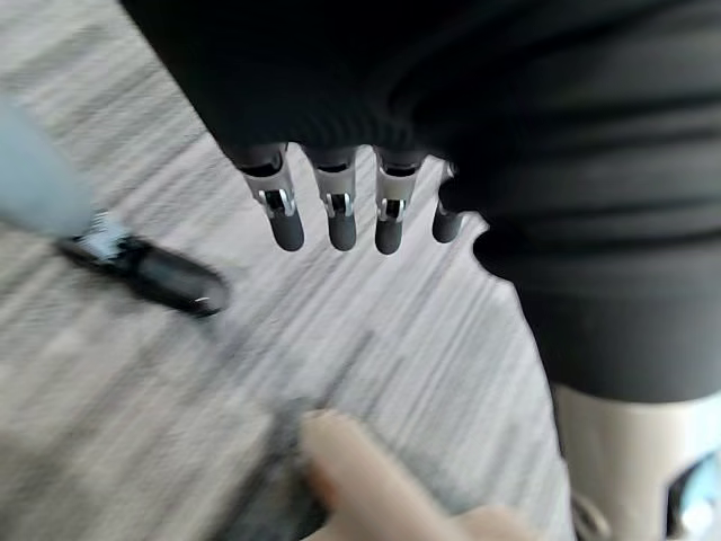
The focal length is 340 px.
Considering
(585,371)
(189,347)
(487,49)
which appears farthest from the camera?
(189,347)

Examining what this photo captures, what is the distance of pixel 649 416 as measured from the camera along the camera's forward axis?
71mm

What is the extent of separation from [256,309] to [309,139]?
487 mm

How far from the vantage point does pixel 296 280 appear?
0.574 metres

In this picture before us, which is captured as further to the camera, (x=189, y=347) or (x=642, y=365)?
(x=189, y=347)

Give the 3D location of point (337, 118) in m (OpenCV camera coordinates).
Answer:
(-0.007, -0.036, 0.075)

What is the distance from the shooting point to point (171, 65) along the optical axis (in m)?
0.072

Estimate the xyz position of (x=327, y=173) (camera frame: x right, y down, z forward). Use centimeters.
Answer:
(-1.7, -4.3, 13.6)

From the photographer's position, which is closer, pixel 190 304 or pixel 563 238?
pixel 563 238

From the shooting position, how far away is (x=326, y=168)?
13.3 centimetres

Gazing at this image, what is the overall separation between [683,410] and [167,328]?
54.9 centimetres

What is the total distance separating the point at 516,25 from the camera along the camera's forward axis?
4.8cm

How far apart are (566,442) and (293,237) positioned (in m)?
0.134

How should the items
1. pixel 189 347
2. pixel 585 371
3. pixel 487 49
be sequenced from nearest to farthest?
pixel 487 49 < pixel 585 371 < pixel 189 347

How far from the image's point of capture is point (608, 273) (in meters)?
0.061

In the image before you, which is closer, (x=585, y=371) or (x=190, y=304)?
(x=585, y=371)

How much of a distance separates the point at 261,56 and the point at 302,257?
0.535m

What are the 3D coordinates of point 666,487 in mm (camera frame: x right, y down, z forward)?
(68, 48, 78)

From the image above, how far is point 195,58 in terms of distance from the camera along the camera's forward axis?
68 mm

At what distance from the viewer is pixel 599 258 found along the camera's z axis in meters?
0.060

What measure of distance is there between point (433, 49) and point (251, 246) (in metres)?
0.544

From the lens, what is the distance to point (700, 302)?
6.3 cm
